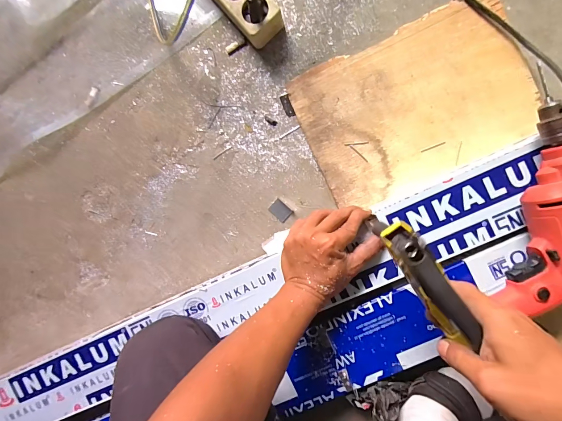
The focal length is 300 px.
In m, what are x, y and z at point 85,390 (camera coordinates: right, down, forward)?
(-0.305, 0.281, 0.475)

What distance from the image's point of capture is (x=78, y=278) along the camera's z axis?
0.518 m

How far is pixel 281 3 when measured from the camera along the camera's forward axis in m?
0.456

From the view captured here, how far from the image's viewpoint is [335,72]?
449mm

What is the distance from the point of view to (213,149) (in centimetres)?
48.3

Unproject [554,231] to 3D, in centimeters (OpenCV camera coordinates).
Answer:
(30.4, 2.4, 33.9)

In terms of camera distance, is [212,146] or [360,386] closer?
[360,386]

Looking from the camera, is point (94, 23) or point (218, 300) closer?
point (218, 300)

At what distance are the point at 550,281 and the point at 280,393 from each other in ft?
1.213

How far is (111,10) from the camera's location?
1.608 feet

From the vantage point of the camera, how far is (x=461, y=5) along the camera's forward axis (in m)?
0.422

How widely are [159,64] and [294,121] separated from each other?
0.236m

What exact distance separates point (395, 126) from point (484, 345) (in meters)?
0.303

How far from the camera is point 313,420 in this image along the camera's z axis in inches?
18.89

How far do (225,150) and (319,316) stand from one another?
0.289 meters

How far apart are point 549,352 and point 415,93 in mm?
346

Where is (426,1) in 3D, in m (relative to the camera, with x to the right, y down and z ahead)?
(0.207, -0.297, 0.433)

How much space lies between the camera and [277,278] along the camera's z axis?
43.7 centimetres

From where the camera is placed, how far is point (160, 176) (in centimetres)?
50.0

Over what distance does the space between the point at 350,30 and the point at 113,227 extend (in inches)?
19.18
